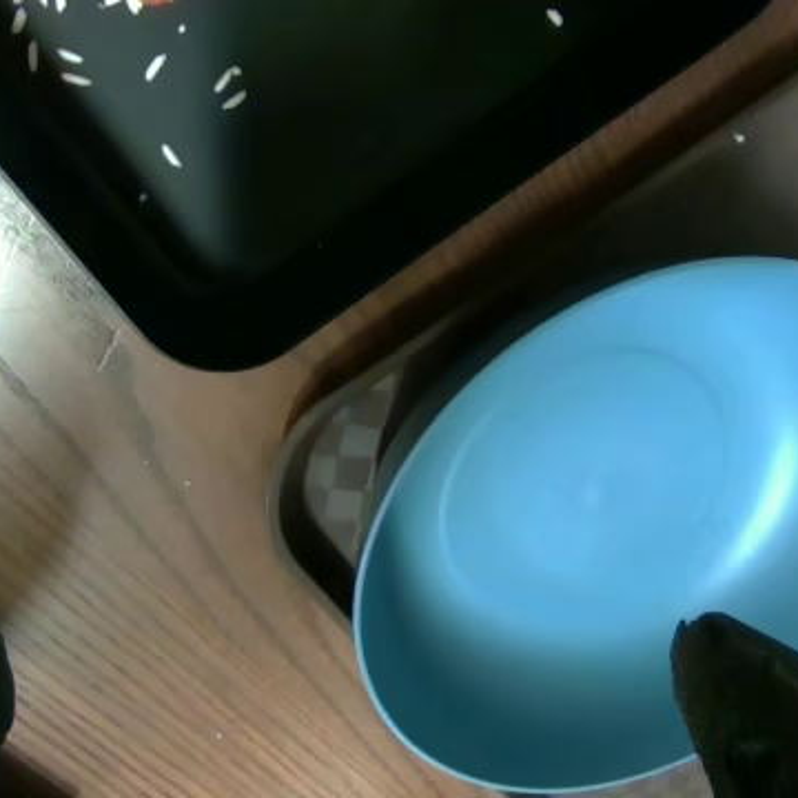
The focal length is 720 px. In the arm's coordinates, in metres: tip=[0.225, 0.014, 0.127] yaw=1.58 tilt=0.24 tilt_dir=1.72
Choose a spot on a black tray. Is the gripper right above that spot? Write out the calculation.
Black tray: at (424, 98)
Going straight down, the gripper lands at: (240, 372)
Error right in the picture ~ 0.059 m
Error up in the picture ~ 0.064 m
Picture right, in the arm's axes = (cos(yaw), sin(yaw)) = (cos(1.58), sin(1.58)) = (-0.009, 1.000)
Picture up, in the arm's axes = (-sin(yaw), cos(yaw)) = (-1.000, -0.009)
Move = error right * picture right + error up * picture up = 0.059 * (-0.009, 1.000) + 0.064 * (-1.000, -0.009) = (-0.065, 0.058) m
New position = tip + move = (0.225, 0.014) + (-0.065, 0.058) = (0.160, 0.072) m
Distance to move = sqrt((-0.065)**2 + 0.058**2) = 0.087 m
Lined up (within 0.02 m)? 0.087 >= 0.02, so no
